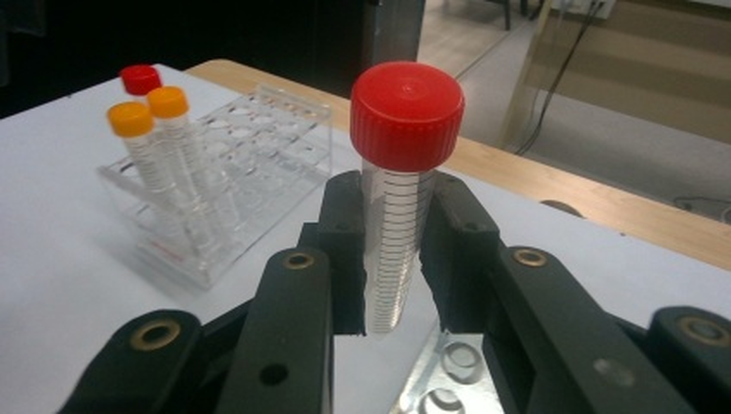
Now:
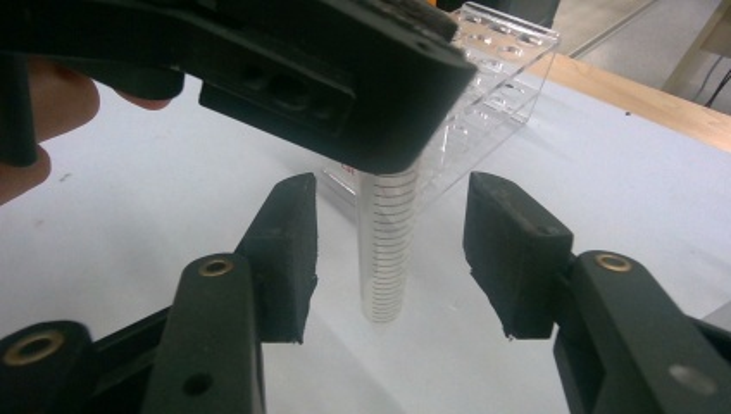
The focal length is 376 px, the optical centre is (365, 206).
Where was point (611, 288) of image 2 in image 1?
on the gripper
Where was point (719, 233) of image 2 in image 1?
hidden
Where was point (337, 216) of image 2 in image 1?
[146, 287]
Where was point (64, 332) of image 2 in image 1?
on the gripper
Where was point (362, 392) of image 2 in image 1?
out of view
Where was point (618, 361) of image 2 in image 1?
on the gripper
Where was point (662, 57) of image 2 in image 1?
[507, 90]
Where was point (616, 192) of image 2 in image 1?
hidden
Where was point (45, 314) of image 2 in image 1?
out of view
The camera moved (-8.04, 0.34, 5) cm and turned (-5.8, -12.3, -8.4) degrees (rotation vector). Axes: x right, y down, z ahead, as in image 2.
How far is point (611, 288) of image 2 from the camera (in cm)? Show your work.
Same point in image 1: it moves with the camera, so can't triangulate
Depth by eye ≈ 6.4 cm
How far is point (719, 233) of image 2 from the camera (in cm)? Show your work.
Same point in image 1: hidden, so can't triangulate
Depth by eye ≈ 23.5 cm
